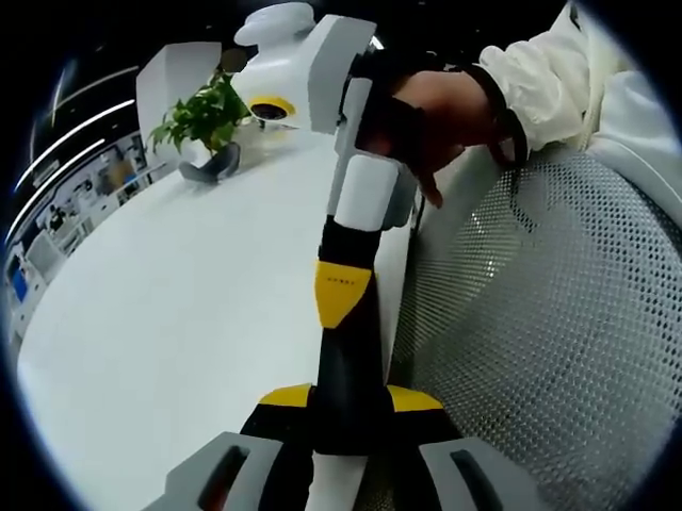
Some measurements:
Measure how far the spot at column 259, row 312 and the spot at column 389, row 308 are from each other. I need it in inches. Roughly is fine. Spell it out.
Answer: Four inches.
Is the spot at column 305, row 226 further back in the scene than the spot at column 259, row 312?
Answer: Yes.
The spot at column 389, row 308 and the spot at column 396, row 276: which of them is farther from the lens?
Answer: The spot at column 396, row 276.
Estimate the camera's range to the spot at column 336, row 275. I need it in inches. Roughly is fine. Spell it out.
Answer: Four inches.
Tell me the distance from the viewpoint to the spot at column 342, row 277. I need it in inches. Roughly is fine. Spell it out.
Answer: Four inches.
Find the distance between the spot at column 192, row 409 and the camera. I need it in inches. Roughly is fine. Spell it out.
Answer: Four inches.
